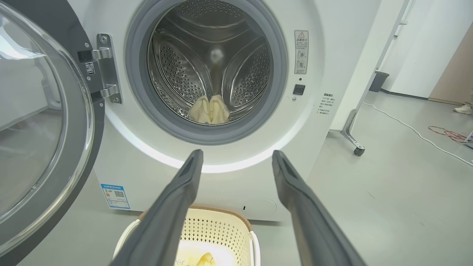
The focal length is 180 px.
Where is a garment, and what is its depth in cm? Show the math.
Location: (209, 113)
Endpoints: (190, 109), (228, 109)
Apparent size = 228 - 190 = 38 px
Real size: about 11.5 cm
Depth = focal length * real size / apparent size = 180 * 11.5 / 38 = 54.5 cm
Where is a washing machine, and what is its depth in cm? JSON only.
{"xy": [122, 60], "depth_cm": 35.0}
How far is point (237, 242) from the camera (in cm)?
49.9
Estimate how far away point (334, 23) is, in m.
0.315
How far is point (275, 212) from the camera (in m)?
0.594
